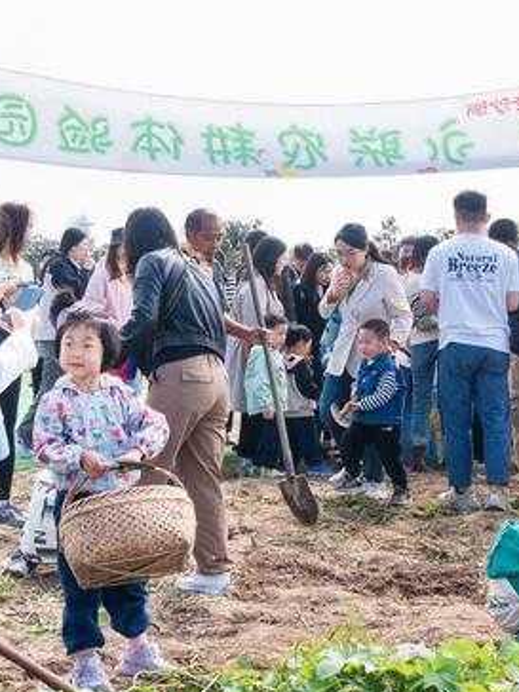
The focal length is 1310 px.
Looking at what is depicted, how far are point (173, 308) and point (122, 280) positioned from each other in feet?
7.67

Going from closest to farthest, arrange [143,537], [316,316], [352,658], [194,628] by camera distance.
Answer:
[352,658] → [143,537] → [194,628] → [316,316]

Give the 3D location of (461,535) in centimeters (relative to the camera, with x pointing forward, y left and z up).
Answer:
(725, -112, -105)

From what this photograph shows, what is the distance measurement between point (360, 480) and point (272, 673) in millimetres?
5736

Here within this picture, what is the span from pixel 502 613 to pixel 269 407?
15.1 feet

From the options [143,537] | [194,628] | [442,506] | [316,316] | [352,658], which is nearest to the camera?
[352,658]

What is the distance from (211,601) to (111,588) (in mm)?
1371

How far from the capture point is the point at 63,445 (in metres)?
4.59

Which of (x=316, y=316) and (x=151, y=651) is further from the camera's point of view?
(x=316, y=316)

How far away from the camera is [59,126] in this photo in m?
9.62

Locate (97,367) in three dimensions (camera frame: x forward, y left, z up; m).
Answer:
(4.75, 0.58, -0.08)

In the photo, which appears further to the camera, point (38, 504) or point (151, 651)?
point (38, 504)

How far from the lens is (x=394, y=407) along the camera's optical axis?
788 cm

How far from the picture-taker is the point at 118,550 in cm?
422

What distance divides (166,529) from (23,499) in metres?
4.09

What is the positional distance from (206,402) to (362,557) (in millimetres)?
1713

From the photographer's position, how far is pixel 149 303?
5398 millimetres

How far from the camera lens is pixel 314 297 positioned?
9.90 meters

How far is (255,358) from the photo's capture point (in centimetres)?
873

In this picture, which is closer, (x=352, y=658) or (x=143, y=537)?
(x=352, y=658)

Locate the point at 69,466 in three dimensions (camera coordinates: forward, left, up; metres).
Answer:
(4.53, 0.66, -0.42)

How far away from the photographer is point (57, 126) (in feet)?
31.5

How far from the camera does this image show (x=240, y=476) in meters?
9.17
